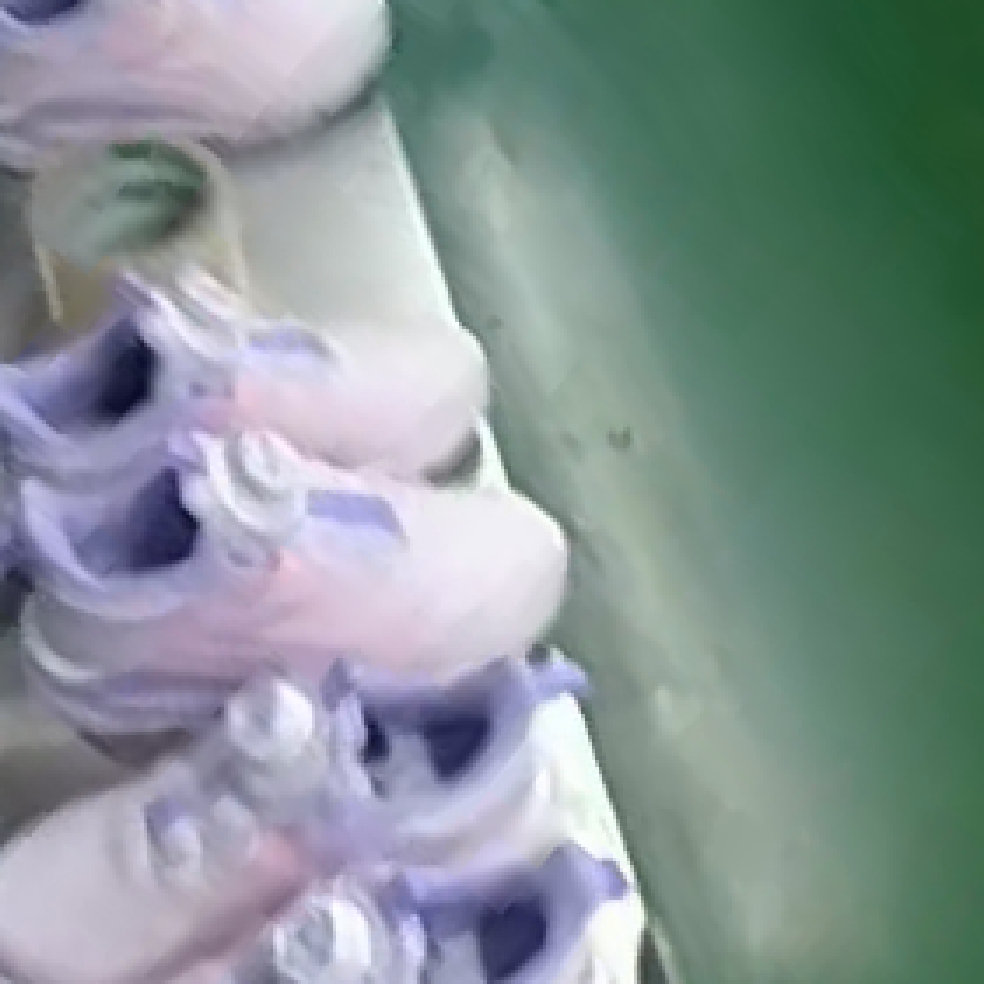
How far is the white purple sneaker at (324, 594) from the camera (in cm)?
83.9
